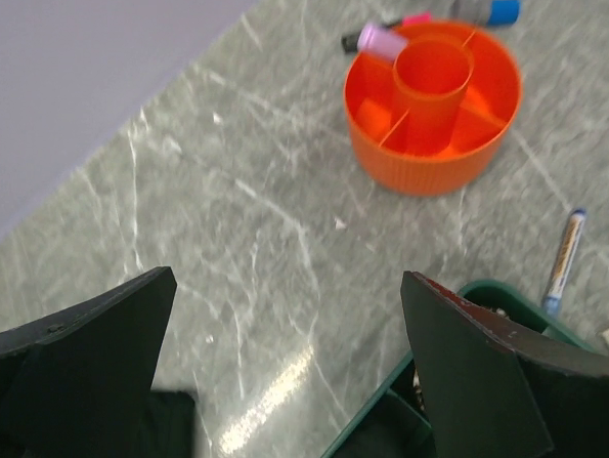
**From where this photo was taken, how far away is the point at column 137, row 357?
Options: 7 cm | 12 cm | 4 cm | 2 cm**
12 cm

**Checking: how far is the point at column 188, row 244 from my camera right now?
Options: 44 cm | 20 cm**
44 cm

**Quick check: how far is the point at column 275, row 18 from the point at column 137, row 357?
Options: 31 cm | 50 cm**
50 cm

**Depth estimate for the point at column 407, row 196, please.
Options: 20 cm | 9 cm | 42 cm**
42 cm

